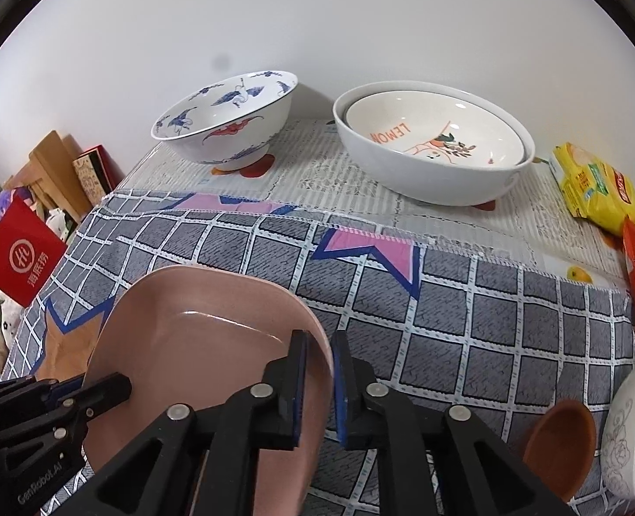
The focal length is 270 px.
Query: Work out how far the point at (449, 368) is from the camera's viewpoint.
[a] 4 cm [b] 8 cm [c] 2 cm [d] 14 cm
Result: [d] 14 cm
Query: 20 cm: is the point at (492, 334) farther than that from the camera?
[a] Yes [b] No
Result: [b] No
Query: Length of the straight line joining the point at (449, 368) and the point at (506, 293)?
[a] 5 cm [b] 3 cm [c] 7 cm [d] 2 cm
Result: [c] 7 cm
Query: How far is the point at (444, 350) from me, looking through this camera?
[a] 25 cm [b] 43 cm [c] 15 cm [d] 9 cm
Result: [c] 15 cm
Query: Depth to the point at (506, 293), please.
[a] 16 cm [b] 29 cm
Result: [a] 16 cm
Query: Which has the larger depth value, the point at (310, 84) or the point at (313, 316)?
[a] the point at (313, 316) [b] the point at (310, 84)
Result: [b] the point at (310, 84)
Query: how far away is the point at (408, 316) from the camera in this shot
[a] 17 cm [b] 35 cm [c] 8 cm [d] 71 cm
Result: [a] 17 cm
